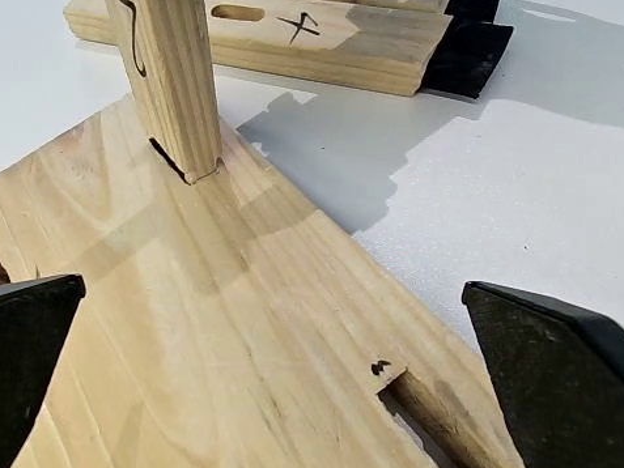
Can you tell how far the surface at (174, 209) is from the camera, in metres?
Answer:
0.158 m
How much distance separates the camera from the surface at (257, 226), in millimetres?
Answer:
152 mm
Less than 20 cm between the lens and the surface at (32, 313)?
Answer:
yep
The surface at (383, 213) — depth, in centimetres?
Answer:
17.7 cm
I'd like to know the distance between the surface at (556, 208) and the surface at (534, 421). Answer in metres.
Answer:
0.123 m
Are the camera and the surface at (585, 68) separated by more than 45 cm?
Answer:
nope
